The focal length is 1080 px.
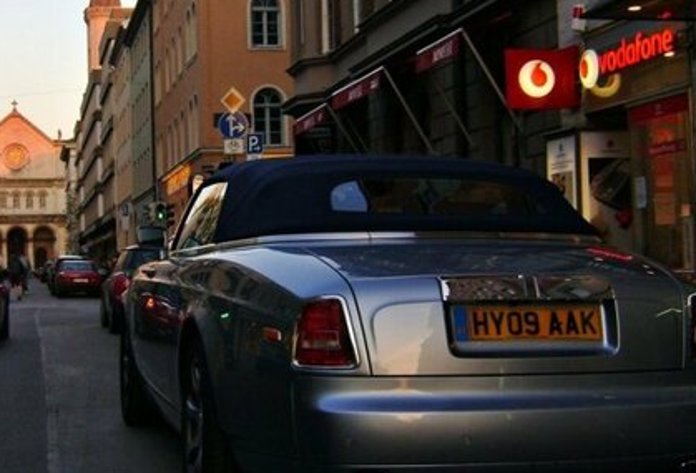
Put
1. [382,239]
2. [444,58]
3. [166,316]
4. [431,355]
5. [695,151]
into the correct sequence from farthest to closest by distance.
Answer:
[444,58] > [695,151] > [166,316] > [382,239] > [431,355]

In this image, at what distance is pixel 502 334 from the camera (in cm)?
403

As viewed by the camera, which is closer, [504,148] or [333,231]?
[333,231]

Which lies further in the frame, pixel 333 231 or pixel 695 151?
pixel 695 151

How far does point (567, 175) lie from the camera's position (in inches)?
525

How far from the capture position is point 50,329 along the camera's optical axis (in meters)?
19.0

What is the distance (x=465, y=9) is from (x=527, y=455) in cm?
1307

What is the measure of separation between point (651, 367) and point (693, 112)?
7.28 m

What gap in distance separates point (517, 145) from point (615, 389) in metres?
11.3

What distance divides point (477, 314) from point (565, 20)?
10111mm

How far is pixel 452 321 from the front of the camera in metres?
3.99

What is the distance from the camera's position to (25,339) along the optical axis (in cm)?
1649

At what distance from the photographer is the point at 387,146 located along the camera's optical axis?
20950 mm

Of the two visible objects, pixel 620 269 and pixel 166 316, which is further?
pixel 166 316

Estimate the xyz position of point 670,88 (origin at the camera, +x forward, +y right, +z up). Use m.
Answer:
(11.31, 3.31, 1.52)

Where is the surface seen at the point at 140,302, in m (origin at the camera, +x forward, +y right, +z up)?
(6.80, -1.31, -0.42)

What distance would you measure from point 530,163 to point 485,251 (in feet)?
34.6

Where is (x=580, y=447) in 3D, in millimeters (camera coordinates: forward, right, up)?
(3998, 834, -757)

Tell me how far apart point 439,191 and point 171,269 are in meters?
1.68

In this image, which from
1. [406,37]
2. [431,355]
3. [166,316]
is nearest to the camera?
[431,355]

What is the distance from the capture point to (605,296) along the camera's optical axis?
417 centimetres

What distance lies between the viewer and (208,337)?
15.6ft

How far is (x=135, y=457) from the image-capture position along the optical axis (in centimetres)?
667
